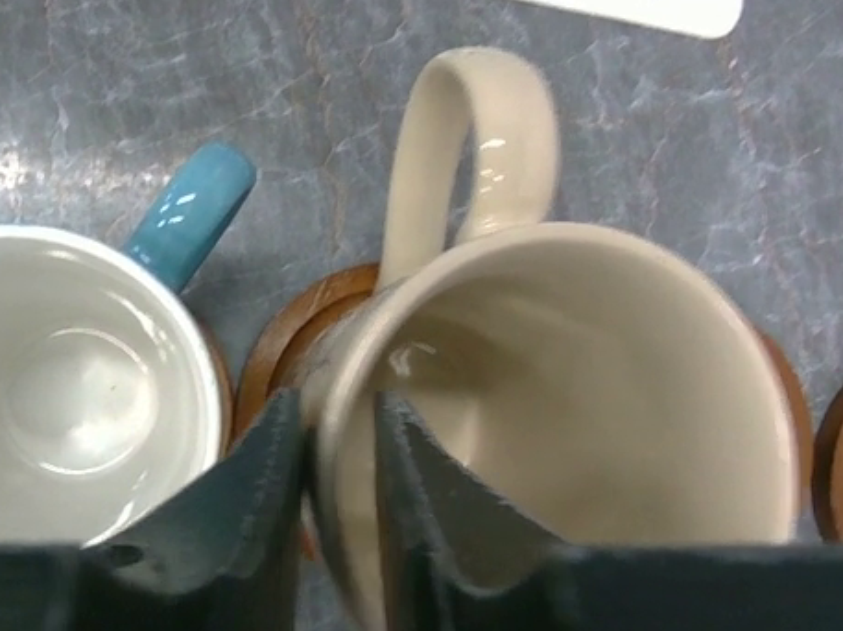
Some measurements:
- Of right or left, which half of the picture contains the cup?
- left
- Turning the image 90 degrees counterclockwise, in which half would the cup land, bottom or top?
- bottom
